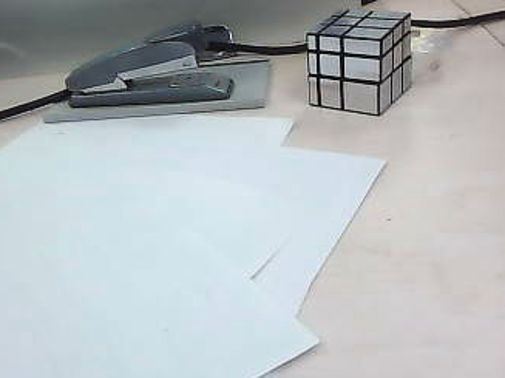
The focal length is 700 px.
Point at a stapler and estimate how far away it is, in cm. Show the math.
Location: (155, 71)
Edge pixels: (146, 37), (151, 102)
Size in the image = sqrt((151 - 146)**2 + (102 - 37)**2) = 65 px
Physical size ~ 5.1 cm
Distance = focal length * physical size / size in the image = 700 * 5.1 / 65 = 54.9 cm
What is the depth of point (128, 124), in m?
0.542
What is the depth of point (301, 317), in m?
0.331
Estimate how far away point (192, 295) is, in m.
0.355
